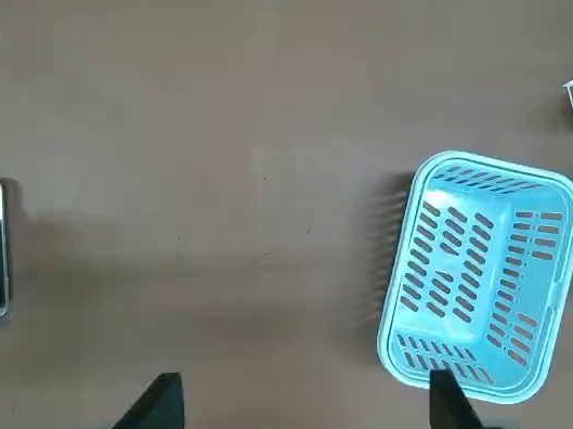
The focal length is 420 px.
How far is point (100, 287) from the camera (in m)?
0.618
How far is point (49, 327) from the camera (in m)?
0.621
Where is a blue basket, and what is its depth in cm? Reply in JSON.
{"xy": [491, 231], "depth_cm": 62.0}
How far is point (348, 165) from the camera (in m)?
0.612
